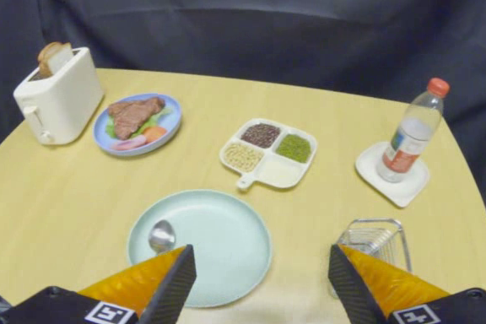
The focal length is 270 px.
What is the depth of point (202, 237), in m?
0.355
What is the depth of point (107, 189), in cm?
40.3
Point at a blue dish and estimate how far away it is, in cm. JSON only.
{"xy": [169, 120], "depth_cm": 54.3}
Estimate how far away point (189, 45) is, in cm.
75.7
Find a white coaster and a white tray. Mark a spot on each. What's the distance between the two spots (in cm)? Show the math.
White coaster: pixel (368, 171), depth ~ 47.0 cm
White tray: pixel (278, 170), depth ~ 46.7 cm
Difference in the image plane ~ 16.3 cm
Depth difference = 47.0 - 46.7 = 0.3 cm
Straight-line distance = sqrt(difference in the image plane**2 + depth difference**2) = sqrt(16.3**2 + 0.3**2) = 16.3 cm
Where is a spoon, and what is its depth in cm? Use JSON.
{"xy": [161, 236], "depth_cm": 34.1}
